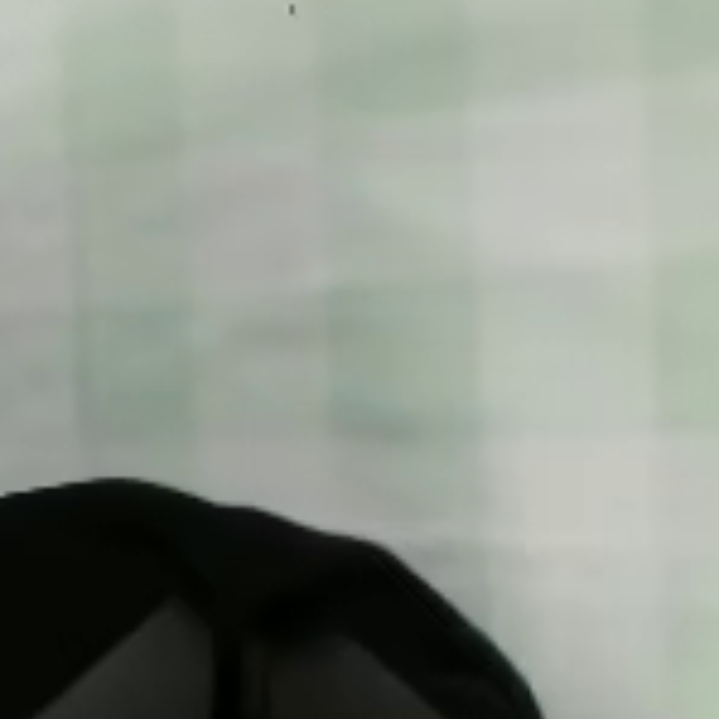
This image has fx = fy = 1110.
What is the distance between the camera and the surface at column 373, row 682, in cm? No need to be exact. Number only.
14
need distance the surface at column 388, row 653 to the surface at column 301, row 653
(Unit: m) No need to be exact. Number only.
0.13
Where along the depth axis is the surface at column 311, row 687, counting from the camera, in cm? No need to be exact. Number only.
14
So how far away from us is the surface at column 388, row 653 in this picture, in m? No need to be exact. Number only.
0.28
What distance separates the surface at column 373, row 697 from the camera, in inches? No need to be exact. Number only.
5
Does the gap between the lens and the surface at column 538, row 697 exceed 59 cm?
no
